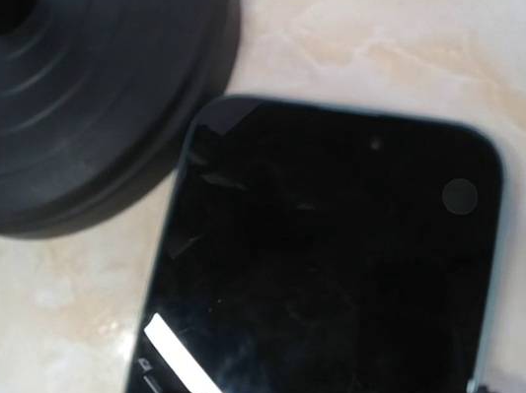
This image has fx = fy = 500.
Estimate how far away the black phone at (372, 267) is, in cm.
10.5
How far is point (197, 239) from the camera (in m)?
0.11
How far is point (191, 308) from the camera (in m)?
0.10
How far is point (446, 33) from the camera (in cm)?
11.9
